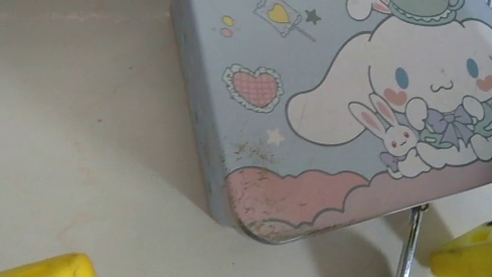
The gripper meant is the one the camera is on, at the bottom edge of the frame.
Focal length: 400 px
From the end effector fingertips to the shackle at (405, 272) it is 13 centimetres.
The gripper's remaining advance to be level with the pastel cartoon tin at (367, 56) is 7 centimetres.
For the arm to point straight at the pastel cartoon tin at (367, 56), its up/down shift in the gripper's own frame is 3 centimetres up.
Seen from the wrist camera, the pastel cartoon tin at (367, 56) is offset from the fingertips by 3 centimetres to the right.
